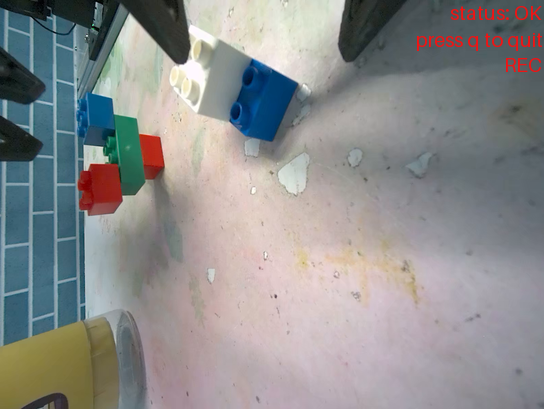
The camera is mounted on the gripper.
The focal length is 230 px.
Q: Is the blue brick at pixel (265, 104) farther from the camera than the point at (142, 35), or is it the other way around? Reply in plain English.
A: I'd go with the point at (142, 35).
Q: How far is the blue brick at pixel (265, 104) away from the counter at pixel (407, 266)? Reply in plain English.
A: Just about 8.5 cm.
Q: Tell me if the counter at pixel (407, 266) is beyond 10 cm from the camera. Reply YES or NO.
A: NO
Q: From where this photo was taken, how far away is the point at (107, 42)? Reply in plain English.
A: 34.9 cm.
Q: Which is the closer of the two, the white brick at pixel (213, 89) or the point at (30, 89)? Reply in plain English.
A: The nearer one is the white brick at pixel (213, 89).
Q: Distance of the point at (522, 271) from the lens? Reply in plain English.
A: Depth: 6.5 cm.
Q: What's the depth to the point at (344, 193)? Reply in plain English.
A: 9.7 cm from the camera.
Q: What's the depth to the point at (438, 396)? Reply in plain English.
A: Estimated at 7.9 cm.
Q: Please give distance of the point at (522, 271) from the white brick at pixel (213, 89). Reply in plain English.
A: Around 12.2 cm, point to point.
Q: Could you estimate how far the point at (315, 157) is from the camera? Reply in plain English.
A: 10.5 cm or so.
